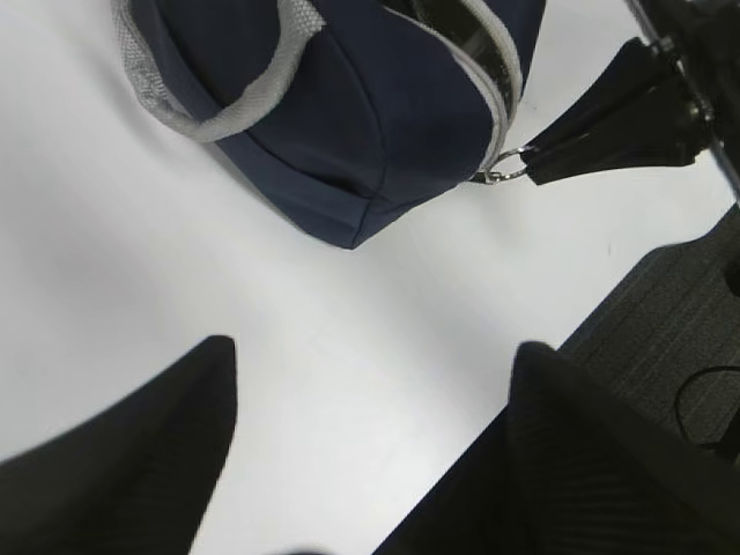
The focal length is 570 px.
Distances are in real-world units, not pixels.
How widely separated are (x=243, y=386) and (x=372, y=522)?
0.112m

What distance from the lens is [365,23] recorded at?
0.194 metres

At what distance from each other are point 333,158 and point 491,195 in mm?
173

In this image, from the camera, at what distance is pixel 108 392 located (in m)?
0.338

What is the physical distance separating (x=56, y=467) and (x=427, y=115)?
0.178 metres

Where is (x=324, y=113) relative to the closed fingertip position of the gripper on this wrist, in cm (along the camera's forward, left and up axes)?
(10.5, 2.0, 8.9)

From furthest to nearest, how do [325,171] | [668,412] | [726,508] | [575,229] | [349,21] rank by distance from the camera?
[668,412]
[575,229]
[325,171]
[349,21]
[726,508]

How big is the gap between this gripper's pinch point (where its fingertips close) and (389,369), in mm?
243

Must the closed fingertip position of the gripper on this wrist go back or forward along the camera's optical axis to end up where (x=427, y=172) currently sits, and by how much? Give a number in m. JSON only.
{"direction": "forward", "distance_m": 0.119}

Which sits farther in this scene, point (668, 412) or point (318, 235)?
point (668, 412)

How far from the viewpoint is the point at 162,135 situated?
370 mm

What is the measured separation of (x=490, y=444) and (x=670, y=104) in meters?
0.242

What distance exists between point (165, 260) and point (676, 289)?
1.140 meters

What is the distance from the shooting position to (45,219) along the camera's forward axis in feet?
1.154

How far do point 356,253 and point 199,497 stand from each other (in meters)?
0.277

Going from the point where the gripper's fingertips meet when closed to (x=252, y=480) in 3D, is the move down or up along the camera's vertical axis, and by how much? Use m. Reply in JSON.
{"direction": "down", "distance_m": 0.100}

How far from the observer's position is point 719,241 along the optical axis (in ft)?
4.023

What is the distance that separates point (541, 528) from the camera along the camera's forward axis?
10.3 cm

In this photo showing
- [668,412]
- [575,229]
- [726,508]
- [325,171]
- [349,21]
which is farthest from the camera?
[668,412]

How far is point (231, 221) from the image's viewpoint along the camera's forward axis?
36.5 centimetres

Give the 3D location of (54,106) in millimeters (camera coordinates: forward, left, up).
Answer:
(365, 201, 96)

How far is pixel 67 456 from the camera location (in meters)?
0.071

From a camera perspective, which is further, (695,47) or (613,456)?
(695,47)

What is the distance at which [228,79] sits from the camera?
0.266m

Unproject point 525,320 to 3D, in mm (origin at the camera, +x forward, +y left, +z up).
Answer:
(378, -103, -42)

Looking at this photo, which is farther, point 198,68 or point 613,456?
point 198,68

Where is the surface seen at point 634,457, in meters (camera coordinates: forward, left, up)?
(0.076, -0.035, -0.026)
